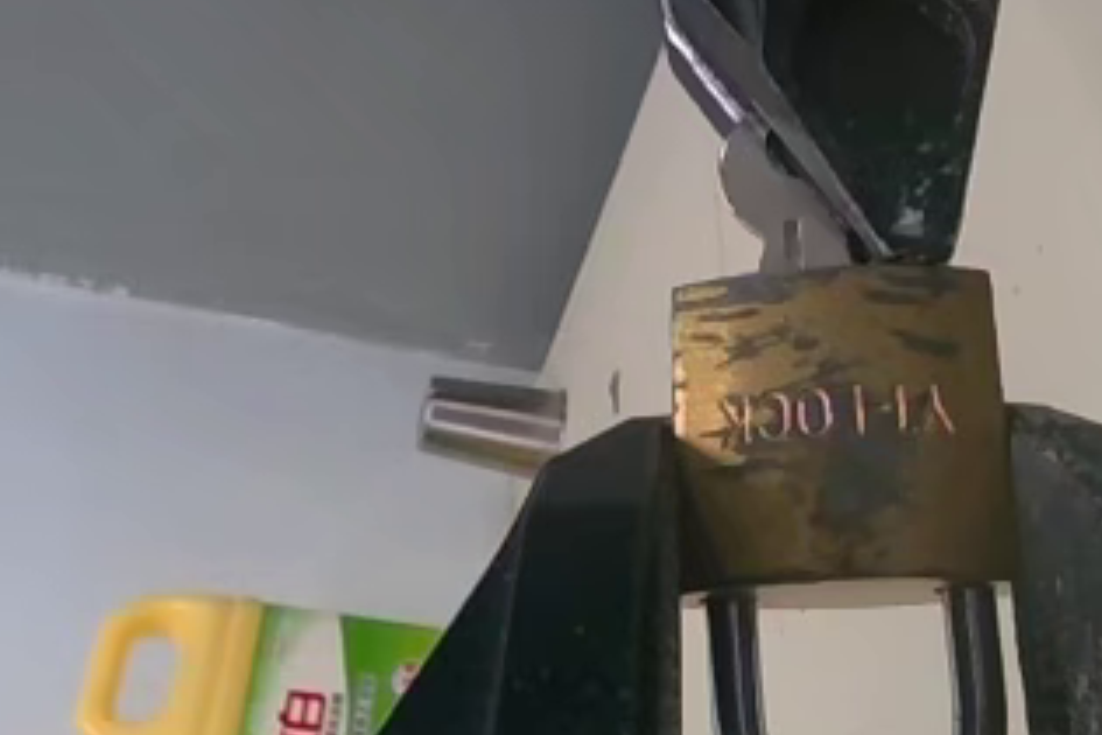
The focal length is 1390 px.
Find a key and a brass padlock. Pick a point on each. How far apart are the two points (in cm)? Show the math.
Key: at (781, 215), depth ≈ 11.3 cm
Brass padlock: at (834, 414), depth ≈ 9.6 cm
Offset across the image ≈ 1.6 cm
Depth offset = 11.3 - 9.6 = 1.7 cm
Distance = sqrt(offset across the image^2 + depth offset^2) = sqrt(1.6^2 + 1.7^2) = 2.3 cm
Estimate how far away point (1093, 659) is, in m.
0.077
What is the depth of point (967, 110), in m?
0.106
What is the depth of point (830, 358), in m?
0.098
